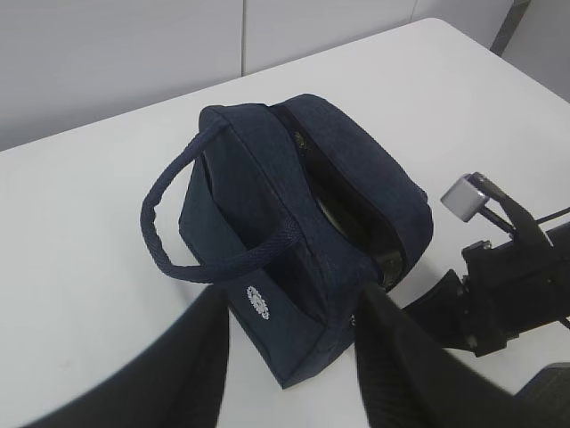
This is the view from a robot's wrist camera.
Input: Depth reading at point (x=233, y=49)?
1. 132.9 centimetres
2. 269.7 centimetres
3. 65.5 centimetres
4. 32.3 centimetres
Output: 3
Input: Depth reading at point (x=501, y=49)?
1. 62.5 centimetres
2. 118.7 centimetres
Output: 2
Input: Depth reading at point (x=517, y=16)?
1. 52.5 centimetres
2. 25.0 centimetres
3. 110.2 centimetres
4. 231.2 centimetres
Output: 3
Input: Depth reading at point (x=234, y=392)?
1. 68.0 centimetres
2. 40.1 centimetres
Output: 2
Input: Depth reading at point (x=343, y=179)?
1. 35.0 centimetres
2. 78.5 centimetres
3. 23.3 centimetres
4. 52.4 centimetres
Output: 1
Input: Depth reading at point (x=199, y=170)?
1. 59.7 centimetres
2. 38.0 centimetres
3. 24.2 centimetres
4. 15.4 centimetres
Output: 2
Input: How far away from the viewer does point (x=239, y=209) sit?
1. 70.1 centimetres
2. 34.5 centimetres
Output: 2
